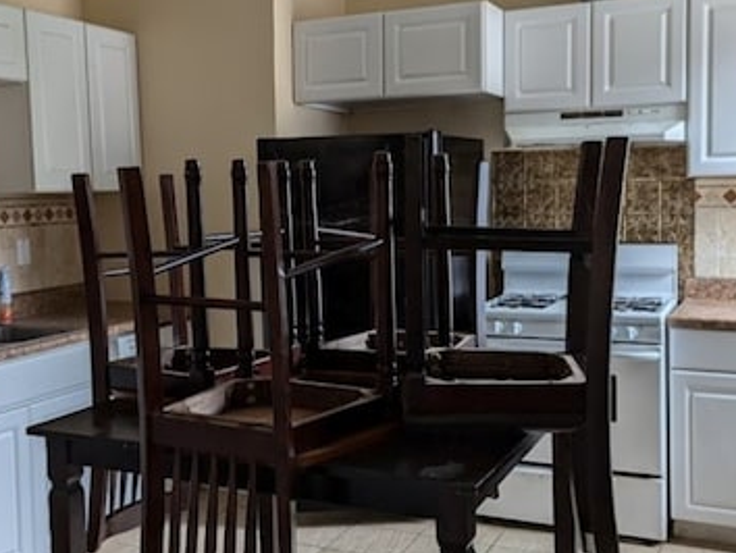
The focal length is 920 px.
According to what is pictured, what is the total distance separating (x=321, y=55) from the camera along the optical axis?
4.08 m

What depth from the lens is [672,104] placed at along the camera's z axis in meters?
3.71

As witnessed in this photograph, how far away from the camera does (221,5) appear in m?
4.08

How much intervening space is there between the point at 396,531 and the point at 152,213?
71.0 inches

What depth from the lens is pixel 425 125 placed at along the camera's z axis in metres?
4.40

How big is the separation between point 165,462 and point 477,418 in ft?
2.00

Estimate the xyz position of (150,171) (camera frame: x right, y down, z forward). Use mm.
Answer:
(-1038, -501, 4300)

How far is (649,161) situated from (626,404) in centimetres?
112

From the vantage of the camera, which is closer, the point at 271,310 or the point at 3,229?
the point at 271,310

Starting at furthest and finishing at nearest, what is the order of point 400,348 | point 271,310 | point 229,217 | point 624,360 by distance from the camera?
point 229,217
point 624,360
point 400,348
point 271,310

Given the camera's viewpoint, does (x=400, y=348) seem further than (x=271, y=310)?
Yes

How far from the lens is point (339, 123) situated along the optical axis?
4536 mm

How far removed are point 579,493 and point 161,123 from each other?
9.40ft

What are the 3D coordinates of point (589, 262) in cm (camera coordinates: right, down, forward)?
(44, -3, 188)

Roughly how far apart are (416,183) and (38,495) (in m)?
2.18

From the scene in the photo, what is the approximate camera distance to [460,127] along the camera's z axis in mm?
4353

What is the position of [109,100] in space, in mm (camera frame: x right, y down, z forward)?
(-1178, -799, 4084)

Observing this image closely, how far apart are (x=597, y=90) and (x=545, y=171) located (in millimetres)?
535

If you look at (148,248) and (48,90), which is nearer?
(148,248)

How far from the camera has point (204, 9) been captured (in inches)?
161

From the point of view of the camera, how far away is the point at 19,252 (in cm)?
397

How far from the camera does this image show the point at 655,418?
3.51m

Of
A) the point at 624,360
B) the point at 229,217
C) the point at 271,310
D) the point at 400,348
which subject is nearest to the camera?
the point at 271,310
